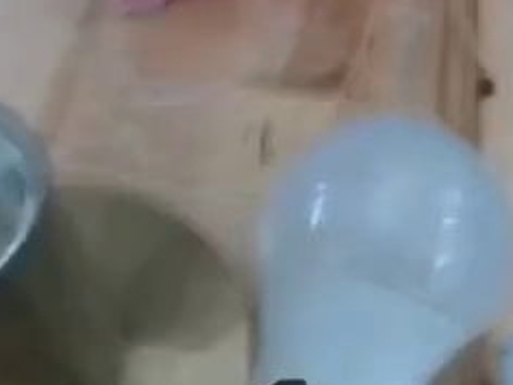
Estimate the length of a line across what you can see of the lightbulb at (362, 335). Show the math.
Physical size ≈ 4.4 cm
Opposite edges: (261, 259), (426, 383)
Size in pixels = √((426 − 261)² + (383 − 259)²) = 206 px
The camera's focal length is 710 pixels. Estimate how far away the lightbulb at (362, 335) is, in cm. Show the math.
Distance from the camera = focal length × physical size / size in pixels = 710 × 4.4 / 206 = 15.2 cm
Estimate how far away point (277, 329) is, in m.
0.148
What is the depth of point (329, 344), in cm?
14.2
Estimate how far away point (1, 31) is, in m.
0.219
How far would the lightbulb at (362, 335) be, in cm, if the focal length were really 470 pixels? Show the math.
Distance from the camera = focal length × physical size / size in pixels = 470 × 4.4 / 206 = 10.0 cm
